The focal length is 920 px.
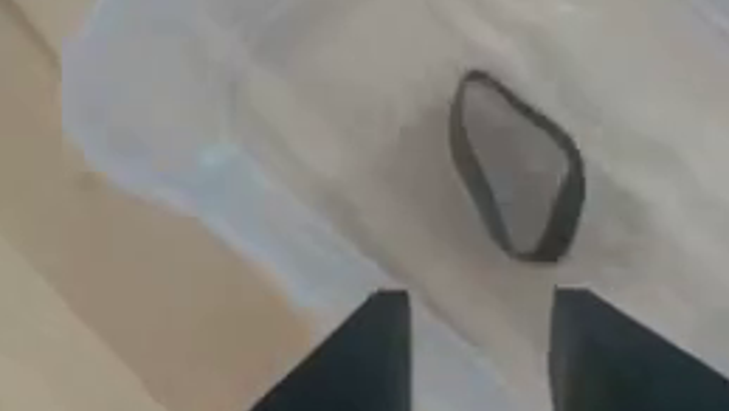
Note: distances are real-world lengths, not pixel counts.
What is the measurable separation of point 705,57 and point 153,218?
16.5 centimetres

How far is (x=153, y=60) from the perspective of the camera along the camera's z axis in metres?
0.268

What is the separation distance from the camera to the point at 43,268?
274 millimetres

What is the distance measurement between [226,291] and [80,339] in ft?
0.153

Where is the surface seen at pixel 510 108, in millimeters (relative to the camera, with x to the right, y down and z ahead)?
(41, -28, 260)

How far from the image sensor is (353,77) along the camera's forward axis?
263mm

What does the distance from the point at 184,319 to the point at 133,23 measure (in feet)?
0.289

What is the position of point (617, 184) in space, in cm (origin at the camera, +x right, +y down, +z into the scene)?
(7.2, -0.6, 25.9)

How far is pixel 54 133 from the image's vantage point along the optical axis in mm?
271

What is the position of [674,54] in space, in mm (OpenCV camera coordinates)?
(87, -42, 255)

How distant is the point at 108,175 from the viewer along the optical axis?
0.271m

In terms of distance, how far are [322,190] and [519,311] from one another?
0.066m

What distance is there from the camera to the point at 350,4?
10.32 inches

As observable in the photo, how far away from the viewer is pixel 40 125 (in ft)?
0.891

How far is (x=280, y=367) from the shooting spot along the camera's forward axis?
0.885 ft

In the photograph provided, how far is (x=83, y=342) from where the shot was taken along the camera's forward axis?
0.274 m
